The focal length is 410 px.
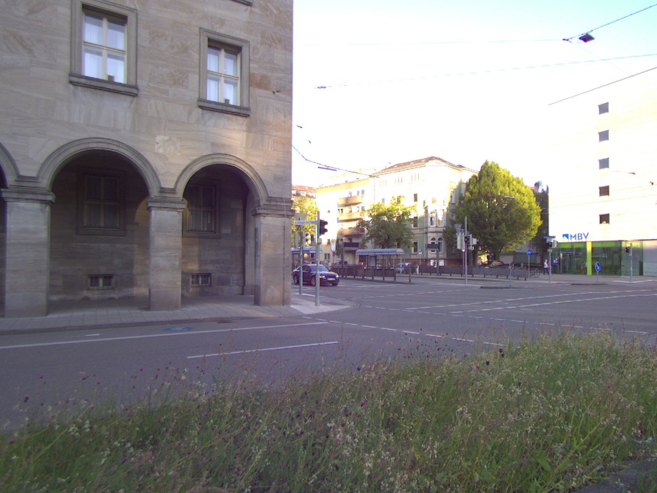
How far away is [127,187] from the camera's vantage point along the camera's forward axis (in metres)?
15.8

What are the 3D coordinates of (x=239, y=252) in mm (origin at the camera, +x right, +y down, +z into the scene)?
(-3869, 240, 17900)

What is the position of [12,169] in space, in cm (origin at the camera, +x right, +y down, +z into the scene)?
(-862, -202, 1134)

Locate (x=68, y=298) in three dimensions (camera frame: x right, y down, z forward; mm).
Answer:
(-9210, 1768, 14668)

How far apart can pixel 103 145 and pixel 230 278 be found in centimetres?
724

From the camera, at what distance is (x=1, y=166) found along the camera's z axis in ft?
36.8

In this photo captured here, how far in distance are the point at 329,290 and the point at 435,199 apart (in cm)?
4551

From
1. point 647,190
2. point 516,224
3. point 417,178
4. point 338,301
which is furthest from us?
point 417,178

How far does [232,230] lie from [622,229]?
49.7m

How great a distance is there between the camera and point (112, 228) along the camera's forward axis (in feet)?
50.9

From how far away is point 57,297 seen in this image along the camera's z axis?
14.6 meters

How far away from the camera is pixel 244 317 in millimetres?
12140

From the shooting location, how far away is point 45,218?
569 inches

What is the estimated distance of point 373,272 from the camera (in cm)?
3357

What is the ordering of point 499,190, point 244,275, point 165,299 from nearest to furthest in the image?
point 165,299, point 244,275, point 499,190

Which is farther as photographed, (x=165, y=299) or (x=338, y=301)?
(x=338, y=301)

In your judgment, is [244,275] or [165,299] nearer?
[165,299]

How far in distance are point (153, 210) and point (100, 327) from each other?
405cm

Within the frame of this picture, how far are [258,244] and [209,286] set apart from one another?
3.88 metres

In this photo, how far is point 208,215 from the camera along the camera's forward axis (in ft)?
57.8

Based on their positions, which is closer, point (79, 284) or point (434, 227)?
point (79, 284)

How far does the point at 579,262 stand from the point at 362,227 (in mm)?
34118

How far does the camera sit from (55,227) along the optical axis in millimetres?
14670
